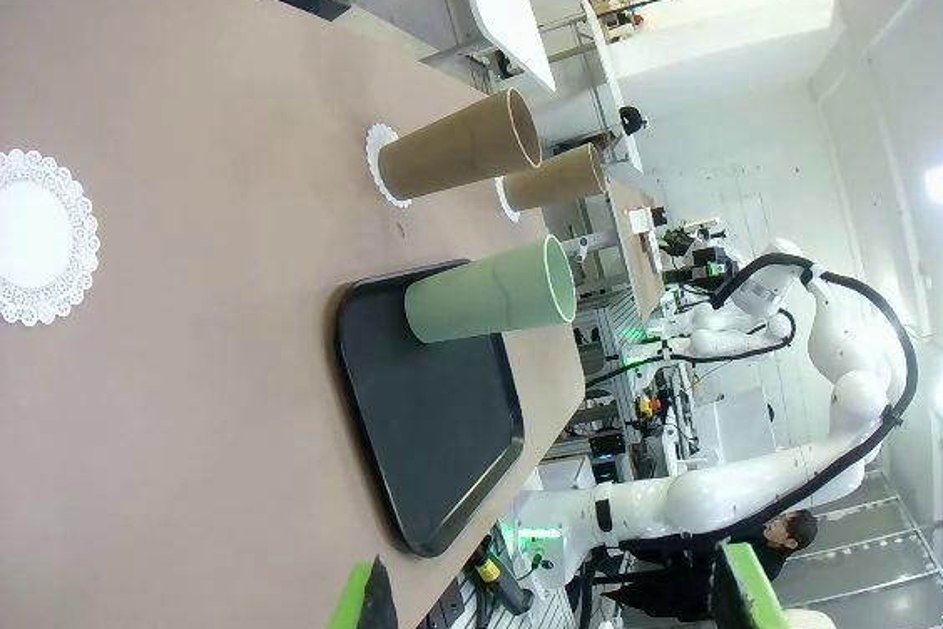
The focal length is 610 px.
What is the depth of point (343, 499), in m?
0.46
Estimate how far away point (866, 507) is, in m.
4.44
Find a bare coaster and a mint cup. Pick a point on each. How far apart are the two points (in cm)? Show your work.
Bare coaster: pixel (37, 238), depth: about 24.4 cm
Mint cup: pixel (489, 290), depth: about 56.1 cm
Gap in the image plane: about 22.5 cm
Depth gap = 56.1 - 24.4 = 31.7 cm
Total distance = sqrt(gap in the image plane^2 + depth gap^2) = sqrt(22.5^2 + 31.7^2) = 38.9 cm
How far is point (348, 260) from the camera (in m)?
0.53
